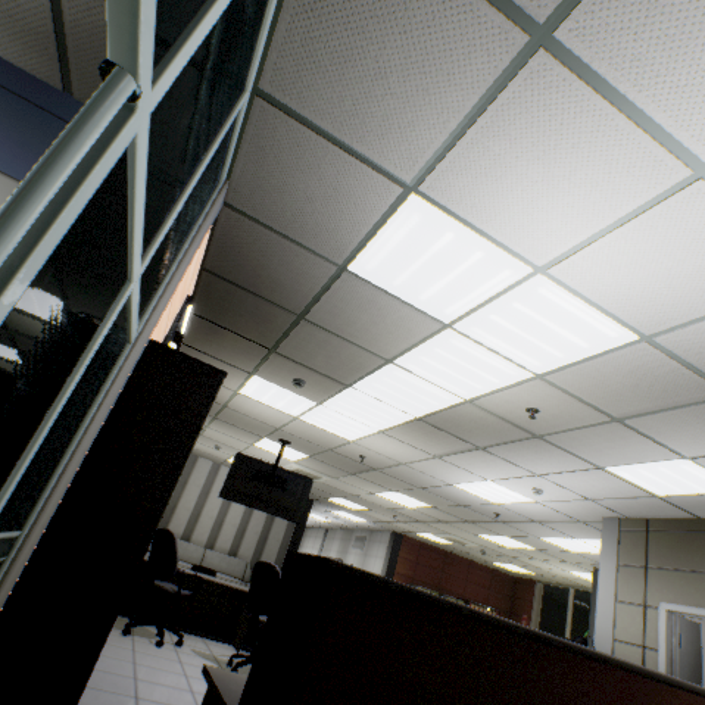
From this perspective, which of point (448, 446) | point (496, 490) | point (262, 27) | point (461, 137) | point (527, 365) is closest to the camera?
point (262, 27)

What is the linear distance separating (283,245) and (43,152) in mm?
1544

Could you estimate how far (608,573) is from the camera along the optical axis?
672 cm

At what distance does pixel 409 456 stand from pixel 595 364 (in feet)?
13.4

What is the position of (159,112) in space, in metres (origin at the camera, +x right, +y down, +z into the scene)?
(-0.55, -0.68, 1.37)

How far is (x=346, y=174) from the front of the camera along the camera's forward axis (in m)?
2.84

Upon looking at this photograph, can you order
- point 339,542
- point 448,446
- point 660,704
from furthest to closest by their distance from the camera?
point 339,542 → point 448,446 → point 660,704

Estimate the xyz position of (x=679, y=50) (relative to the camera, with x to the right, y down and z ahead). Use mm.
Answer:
(1244, -1143, 1844)

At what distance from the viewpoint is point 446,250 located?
315 cm

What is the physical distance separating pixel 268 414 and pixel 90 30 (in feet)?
18.8

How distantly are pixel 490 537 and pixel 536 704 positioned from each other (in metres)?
11.0

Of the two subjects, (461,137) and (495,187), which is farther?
(495,187)

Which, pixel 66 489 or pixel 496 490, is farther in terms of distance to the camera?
pixel 496 490

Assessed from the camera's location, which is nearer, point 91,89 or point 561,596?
point 91,89

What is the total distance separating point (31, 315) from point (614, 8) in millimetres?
2196

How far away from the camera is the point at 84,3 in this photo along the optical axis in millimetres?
2404

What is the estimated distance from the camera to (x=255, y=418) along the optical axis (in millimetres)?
8102

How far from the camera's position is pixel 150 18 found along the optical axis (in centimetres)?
98

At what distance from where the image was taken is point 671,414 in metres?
4.07

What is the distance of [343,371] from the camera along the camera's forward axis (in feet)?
17.4

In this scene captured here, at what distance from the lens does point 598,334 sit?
3.43 metres

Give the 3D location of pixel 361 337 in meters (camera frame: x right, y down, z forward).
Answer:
(0.09, -0.13, 4.50)

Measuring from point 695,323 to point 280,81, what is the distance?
2.91 m
